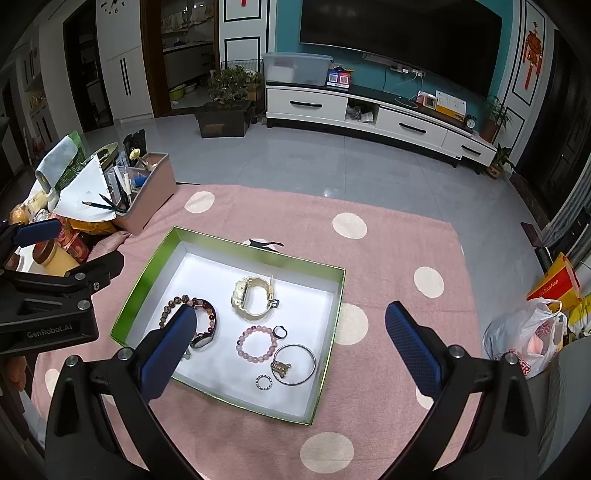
Seen from the camera, the tray at pixel (148, 270) lies at a depth of 28.7 cm.
Between the spot at (226, 256) and the spot at (239, 306), the object deeper in the scene is the spot at (226, 256).
The z-distance from the camera to the spot at (288, 378) is 26.7 cm.
The spot at (226, 256) and the tray at pixel (148, 270) are 12.8 cm apart.
The z-distance from the camera to the spot at (304, 206) is 47.7 cm.
The distance from the spot at (304, 206) to the spot at (266, 380) is 34.1 cm.
Between the spot at (241, 59) and the spot at (239, 306), the distance is 201.5 cm.
The depth of the spot at (249, 163) is 136.5 cm.
